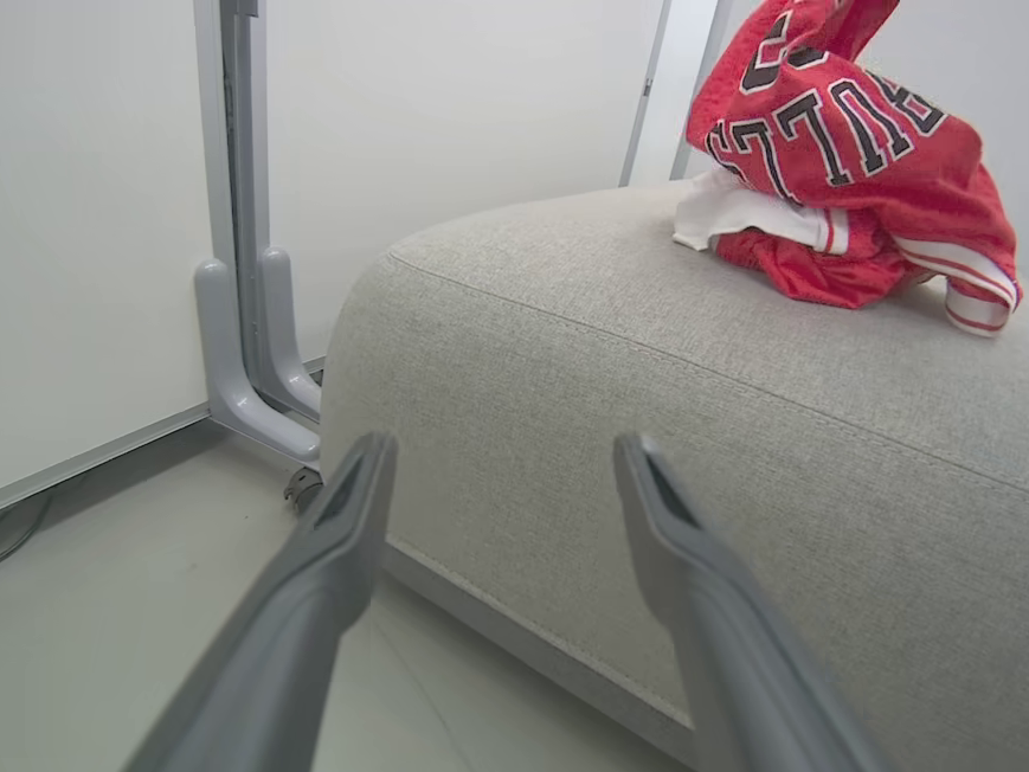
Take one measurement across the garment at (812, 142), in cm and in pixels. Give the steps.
Real size ≈ 17.7 cm
Edge pixels: (689, 118), (990, 177)
Size in pixels = √((990 − 689)² + (177 − 118)²) = 307 px
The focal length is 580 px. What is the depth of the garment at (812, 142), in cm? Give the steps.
Distance from the camera = focal length × real size ÷ size in pixels = 580 × 17.7 ÷ 307 = 33.4 cm
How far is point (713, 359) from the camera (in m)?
0.314
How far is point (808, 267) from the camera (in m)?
0.352
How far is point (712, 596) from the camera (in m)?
0.065
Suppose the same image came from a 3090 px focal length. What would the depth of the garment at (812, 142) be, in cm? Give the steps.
Distance from the camera = focal length × real size ÷ size in pixels = 3090 × 17.7 ÷ 307 = 178.2 cm
